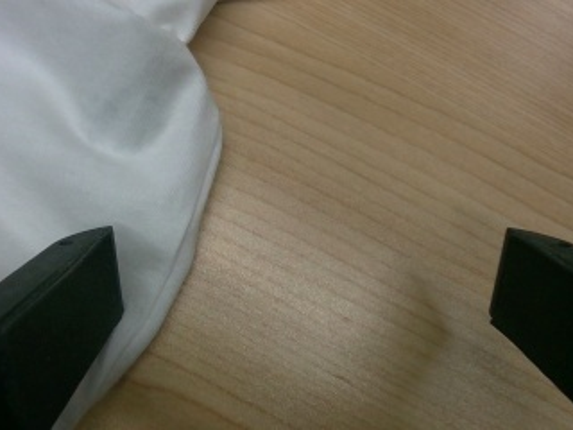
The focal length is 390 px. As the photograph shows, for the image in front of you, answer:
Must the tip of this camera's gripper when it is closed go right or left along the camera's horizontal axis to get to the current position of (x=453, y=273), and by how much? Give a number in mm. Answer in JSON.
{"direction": "right", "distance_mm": 45}

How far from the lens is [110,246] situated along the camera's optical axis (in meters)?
0.078

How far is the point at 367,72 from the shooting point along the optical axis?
13.5 centimetres

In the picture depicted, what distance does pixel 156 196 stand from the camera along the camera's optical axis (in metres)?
0.090

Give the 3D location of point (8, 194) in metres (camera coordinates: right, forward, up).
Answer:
(-0.063, 0.085, 0.005)

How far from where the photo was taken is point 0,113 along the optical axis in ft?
0.293

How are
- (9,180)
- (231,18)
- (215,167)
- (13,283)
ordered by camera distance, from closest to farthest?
1. (13,283)
2. (9,180)
3. (215,167)
4. (231,18)

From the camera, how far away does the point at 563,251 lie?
0.244ft

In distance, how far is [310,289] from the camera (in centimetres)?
10.8

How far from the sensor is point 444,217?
123 mm

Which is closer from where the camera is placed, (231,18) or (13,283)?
(13,283)

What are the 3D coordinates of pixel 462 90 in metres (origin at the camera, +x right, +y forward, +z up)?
(0.063, 0.140, 0.044)

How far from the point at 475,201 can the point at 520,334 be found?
5.6 centimetres

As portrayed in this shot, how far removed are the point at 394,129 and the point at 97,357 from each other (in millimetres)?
107

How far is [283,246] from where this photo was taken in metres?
0.110

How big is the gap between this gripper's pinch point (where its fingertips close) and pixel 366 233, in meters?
0.019

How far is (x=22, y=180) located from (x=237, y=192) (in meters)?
0.053

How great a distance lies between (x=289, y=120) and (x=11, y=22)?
0.255 ft

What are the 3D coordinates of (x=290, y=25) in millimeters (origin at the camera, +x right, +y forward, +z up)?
(1, 136, 66)

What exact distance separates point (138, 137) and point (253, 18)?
0.223ft

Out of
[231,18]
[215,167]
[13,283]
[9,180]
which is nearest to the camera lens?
[13,283]

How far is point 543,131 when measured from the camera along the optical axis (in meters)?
0.141

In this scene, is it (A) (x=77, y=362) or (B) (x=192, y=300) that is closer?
(A) (x=77, y=362)

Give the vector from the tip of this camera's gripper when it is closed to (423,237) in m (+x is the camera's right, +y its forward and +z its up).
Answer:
(0.037, 0.007, 0.000)

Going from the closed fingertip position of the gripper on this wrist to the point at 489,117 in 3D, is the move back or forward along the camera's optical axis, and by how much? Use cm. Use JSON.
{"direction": "forward", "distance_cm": 2.6}

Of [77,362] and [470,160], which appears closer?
[77,362]

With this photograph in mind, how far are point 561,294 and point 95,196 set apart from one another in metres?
0.097
